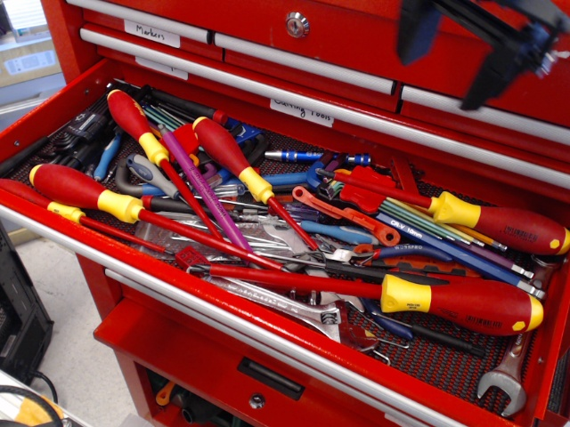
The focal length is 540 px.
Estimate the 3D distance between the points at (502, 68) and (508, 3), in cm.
3.1
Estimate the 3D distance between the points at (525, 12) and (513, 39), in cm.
1.4
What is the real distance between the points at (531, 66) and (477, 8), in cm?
4.5
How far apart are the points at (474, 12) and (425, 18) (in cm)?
3.1
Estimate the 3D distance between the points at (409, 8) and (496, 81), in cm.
6.6
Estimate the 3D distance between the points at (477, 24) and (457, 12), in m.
0.014
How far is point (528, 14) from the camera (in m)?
0.261
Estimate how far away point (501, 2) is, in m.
0.266
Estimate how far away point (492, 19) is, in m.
0.288
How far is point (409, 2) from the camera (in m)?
0.304
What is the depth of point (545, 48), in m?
0.268
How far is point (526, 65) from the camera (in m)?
0.277
